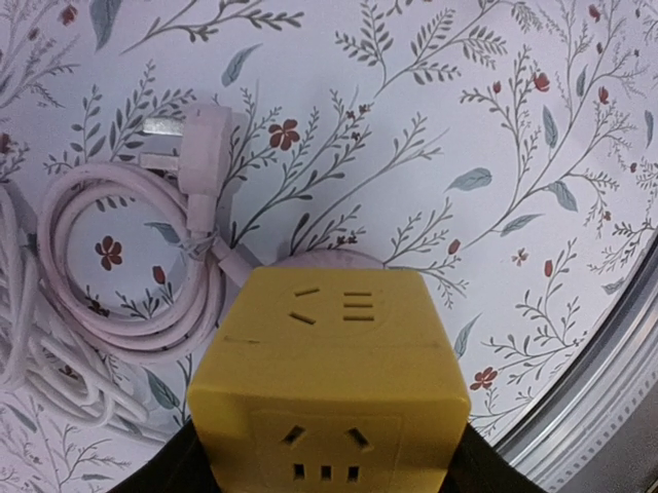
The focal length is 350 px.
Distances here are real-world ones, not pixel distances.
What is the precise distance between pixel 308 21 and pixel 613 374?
0.343 m

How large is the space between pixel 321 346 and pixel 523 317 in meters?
0.168

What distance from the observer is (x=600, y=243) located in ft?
0.602

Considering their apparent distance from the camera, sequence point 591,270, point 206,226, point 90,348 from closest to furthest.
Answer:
1. point 206,226
2. point 90,348
3. point 591,270

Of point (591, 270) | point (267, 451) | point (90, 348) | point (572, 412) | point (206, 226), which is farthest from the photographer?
point (572, 412)

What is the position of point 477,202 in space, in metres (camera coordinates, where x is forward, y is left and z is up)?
(0.167, -0.077, 0.020)

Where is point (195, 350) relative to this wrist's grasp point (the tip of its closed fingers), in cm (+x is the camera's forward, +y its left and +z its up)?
(7.7, 6.9, -0.5)

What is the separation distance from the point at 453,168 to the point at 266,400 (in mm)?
141

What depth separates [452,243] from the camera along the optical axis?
0.171m

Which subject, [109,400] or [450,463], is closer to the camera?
[450,463]

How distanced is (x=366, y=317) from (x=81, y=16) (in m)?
0.193

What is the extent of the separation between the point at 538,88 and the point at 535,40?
29mm

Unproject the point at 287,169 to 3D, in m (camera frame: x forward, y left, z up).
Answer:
(0.154, 0.017, 0.032)

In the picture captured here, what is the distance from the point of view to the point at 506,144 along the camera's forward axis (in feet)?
0.530

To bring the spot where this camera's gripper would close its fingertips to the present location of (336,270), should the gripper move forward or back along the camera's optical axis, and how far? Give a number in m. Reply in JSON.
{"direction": "forward", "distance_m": 0.020}

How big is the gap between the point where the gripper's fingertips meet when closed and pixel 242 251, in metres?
0.092

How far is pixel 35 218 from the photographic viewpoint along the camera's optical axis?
0.472 ft

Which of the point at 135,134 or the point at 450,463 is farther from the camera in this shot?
the point at 135,134

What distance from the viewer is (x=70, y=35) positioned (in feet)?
0.408

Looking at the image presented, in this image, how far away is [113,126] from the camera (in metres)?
0.140

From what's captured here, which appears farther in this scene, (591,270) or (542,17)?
(591,270)

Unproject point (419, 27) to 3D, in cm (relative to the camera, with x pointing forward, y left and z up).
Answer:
(14.4, -4.5, 10.3)

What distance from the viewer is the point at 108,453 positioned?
183mm

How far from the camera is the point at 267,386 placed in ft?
0.205

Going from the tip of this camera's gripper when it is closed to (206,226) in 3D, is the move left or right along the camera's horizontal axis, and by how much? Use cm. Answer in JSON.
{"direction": "left", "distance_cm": 4.9}

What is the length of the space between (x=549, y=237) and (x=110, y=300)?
0.247m

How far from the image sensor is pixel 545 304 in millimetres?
188
